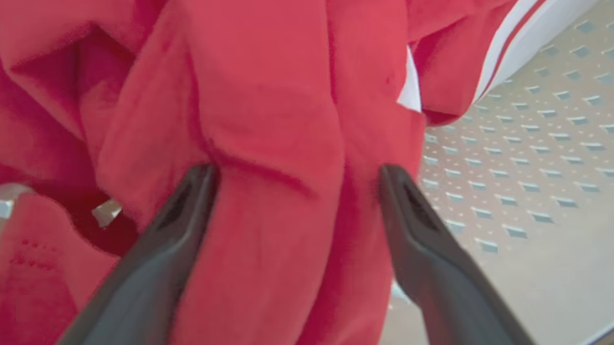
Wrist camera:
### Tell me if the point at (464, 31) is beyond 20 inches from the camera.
Nope.

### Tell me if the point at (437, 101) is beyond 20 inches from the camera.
Nope.

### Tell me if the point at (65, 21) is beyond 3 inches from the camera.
Yep.

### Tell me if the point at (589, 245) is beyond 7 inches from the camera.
Nope.

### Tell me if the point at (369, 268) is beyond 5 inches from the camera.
Nope.

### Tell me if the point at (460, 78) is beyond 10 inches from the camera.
Nope.

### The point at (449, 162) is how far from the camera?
~7.9 inches.

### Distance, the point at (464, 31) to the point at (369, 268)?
~4.6 inches.

